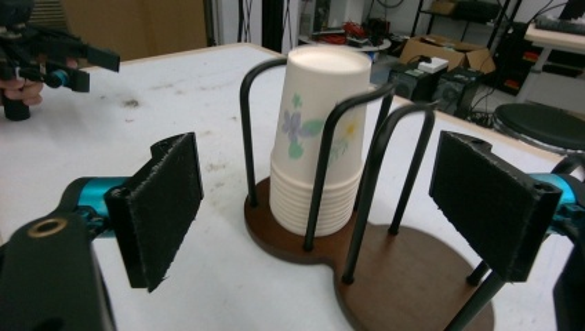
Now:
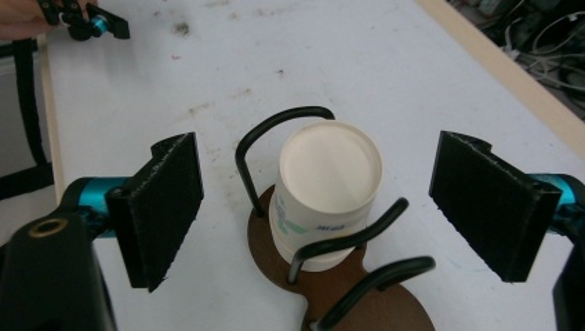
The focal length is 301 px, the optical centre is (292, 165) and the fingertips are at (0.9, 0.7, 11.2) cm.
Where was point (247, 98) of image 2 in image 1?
[209, 136]
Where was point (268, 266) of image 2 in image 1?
[279, 240]
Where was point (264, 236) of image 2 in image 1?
[265, 220]
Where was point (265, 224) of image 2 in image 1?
[263, 211]
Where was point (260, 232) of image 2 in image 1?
[260, 218]
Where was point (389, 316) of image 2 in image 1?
[413, 251]
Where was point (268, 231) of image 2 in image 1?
[269, 215]
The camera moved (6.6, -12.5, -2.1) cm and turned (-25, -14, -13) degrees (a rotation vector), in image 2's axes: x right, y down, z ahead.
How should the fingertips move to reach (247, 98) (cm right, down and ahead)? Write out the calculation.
Match in image 1: (209, 136)
Lens distortion: small
Corrected for the turn = (209, 136) rotated by (25, 14, 13) degrees = (304, -21)
Shift in y = -21 − 98 = -119 px
Pixels from centre = -21 − 165 = -186 px
Depth = (focal length × move down − pixels from centre × move ahead) ÷ shift = (301 × (-12.5) − (-186) × (-2.1)) ÷ (-119) = (-3762.5 − 390.6) ÷ (-119) = -4153.1 ÷ (-119) = 34.9 cm
Right of the camera = (x − centre x) × depth ÷ focal length = (247 − 292) × 34.9 ÷ 301 = -5.2 cm
Down from the camera = (y − centre y) × depth ÷ focal length = (98 − 165) × 34.9 ÷ 301 = -7.8 cm
From the fingertips = (right, down, depth) − fingertips = (-5.2, -7.8, 34.9) − (0.9, 0.7, 11.2) = (-6.1, -8.5, 23.7) cm
Is that point where the fingertips would close? no
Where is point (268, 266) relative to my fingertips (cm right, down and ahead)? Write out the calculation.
Match in image 1: (279, 240)
Lens distortion: small
Corrected for the turn = (279, 240) rotated by (25, 14, 13) degrees = (352, 111)
Shift in y = 111 − 266 = -155 px
Pixels from centre = 111 − 165 = -54 px
Depth = (focal length × move down − pixels from centre × move ahead) ÷ shift = (301 × (-12.5) − (-54) × (-2.1)) ÷ (-155) = (-3762.5 − 113.4) ÷ (-155) = -3875.9 ÷ (-155) = 25.0 cm
Right of the camera = (x − centre x) × depth ÷ focal length = (268 − 292) × 25.0 ÷ 301 = -2.0 cm
Down from the camera = (y − centre y) × depth ÷ focal length = (266 − 165) × 25.0 ÷ 301 = 8.4 cm
From the fingertips = (right, down, depth) − fingertips = (-2.0, 8.4, 25.0) − (0.9, 0.7, 11.2) = (-2.9, 7.7, 13.8) cm
Is that point where the fingertips would close? no
